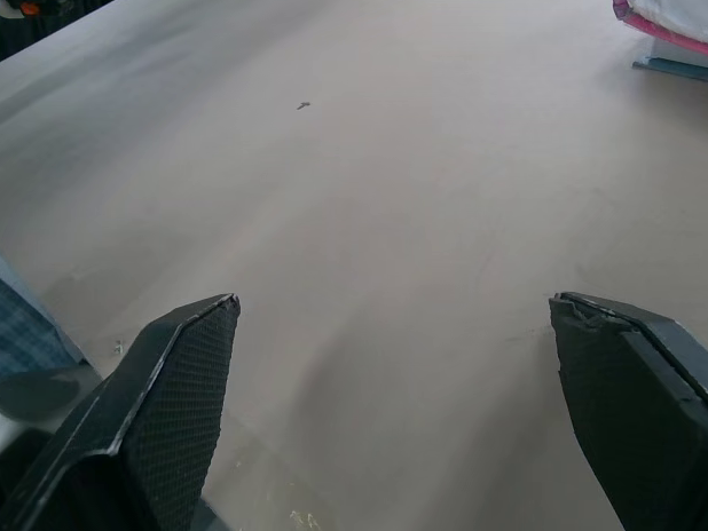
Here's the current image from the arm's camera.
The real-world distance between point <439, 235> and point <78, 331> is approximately 146 millimeters.
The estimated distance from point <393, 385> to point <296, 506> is 38 millimeters.
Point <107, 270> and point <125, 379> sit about 154 millimeters from each other.
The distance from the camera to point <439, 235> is 152 millimeters.
